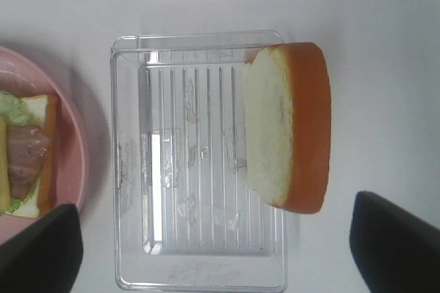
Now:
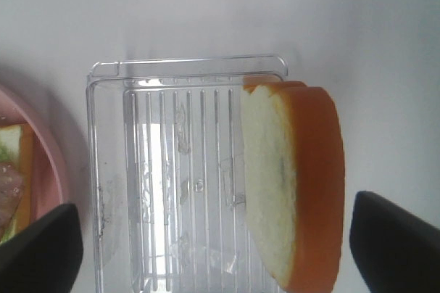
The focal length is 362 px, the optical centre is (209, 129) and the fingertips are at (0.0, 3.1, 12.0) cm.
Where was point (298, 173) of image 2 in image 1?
[294, 101]
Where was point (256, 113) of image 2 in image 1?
[257, 75]
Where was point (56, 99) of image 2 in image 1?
[79, 76]
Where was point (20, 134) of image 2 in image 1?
[47, 102]
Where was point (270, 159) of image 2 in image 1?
[270, 104]
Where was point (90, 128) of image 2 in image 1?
[112, 94]
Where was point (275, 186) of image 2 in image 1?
[275, 123]
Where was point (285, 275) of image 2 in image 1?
[284, 191]
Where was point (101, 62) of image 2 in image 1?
[122, 37]
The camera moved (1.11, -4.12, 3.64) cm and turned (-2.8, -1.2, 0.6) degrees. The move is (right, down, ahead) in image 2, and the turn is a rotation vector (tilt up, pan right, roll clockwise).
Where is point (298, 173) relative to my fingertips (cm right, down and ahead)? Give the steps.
Same point in image 1: (294, 101)
Lens distortion: small
With the camera's turn undone = (294, 101) rotated by (2.8, 1.2, -0.6) degrees = (302, 82)
Disparity in y = 82 - 173 = -91 px
Pixels from centre = 82 - 129 = -47 px
Depth = (focal length * move down - pixels from centre * move ahead) / disparity = (362 * (-4.12) - (-47) * 3.64) / (-91) = (-1491.44 - (-171.08)) / (-91) = -1320.36 / (-91) = 14.5 cm
Right of the camera = (x - centre x) * depth / focal length = (298 - 209) * 14.5 / 362 = 3.6 cm
Down from the camera = (y - centre y) * depth / focal length = (173 - 129) * 14.5 / 362 = 1.8 cm
Offset = (right, down, depth) - fingertips = (3.6, 1.8, 14.5) - (0.0, 3.1, 12.0) = (3.6, -1.3, 2.5) cm
Between the fingers? no
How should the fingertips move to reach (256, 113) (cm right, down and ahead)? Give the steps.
Same point in image 1: (257, 75)
Lens distortion: small
With the camera's turn undone = (257, 75) rotated by (2.8, 1.2, -0.6) degrees = (265, 56)
Disparity in y = 56 - 113 = -57 px
Pixels from centre = 56 - 129 = -73 px
Depth = (focal length * move down - pixels from centre * move ahead) / disparity = (362 * (-4.12) - (-73) * 3.64) / (-57) = (-1491.44 - (-265.72)) / (-57) = -1225.72 / (-57) = 21.5 cm
Right of the camera = (x - centre x) * depth / focal length = (256 - 209) * 21.5 / 362 = 2.8 cm
Down from the camera = (y - centre y) * depth / focal length = (113 - 129) * 21.5 / 362 = -1.0 cm
Offset = (right, down, depth) - fingertips = (2.8, -1.0, 21.5) - (0.0, 3.1, 12.0) = (2.8, -4.1, 9.5) cm
Between the fingers? no
